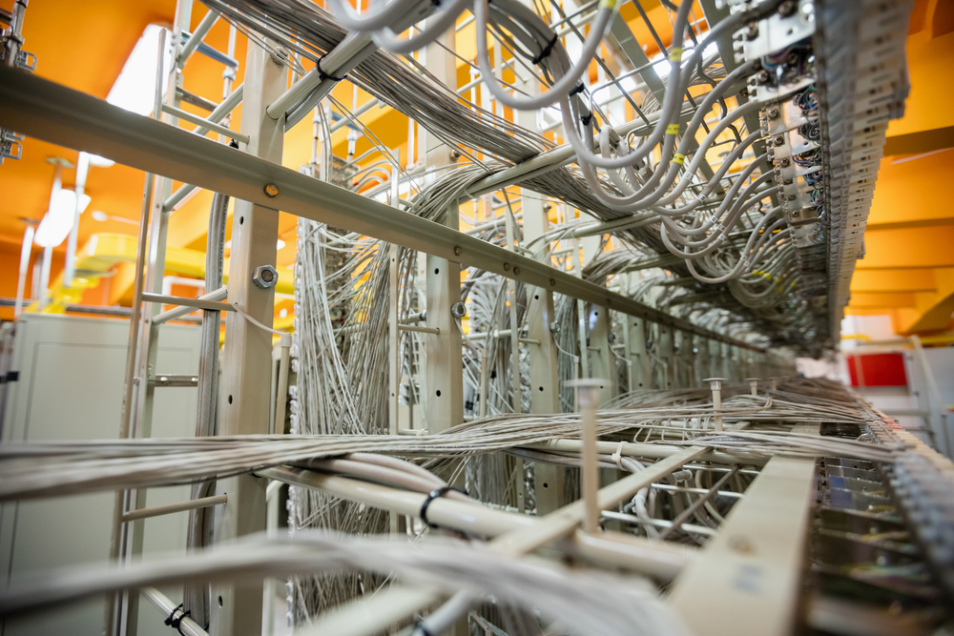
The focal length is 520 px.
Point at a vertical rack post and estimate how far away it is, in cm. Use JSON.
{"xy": [441, 274], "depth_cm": 105.3}
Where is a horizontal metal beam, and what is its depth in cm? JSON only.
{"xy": [176, 507], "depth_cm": 75.9}
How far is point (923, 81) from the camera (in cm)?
135.2
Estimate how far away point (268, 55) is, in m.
0.858
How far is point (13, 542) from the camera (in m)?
1.155
